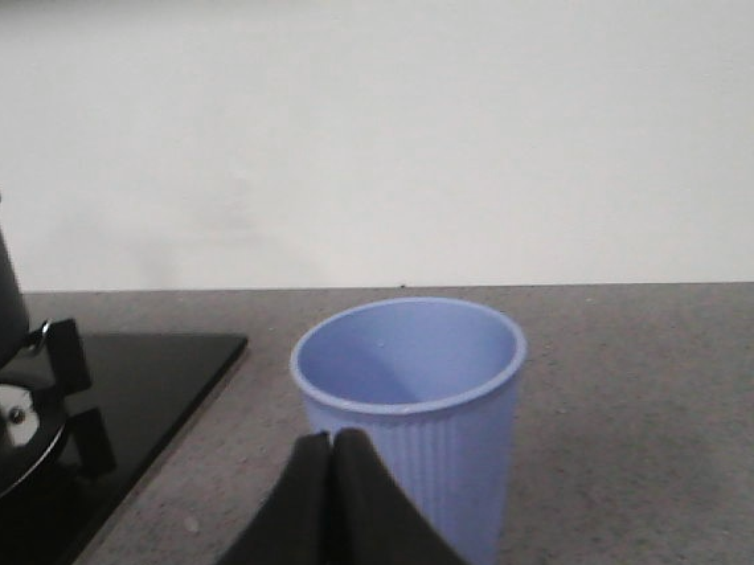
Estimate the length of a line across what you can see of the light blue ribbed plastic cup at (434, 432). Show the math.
Actual size ~ 6.9 cm
Opposite edges: (306, 414), (509, 443)
Apparent size = sqrt((509 - 306)**2 + (443 - 414)**2) = 205 px
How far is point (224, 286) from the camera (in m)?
0.603
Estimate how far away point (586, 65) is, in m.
0.449
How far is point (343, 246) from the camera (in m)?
0.554
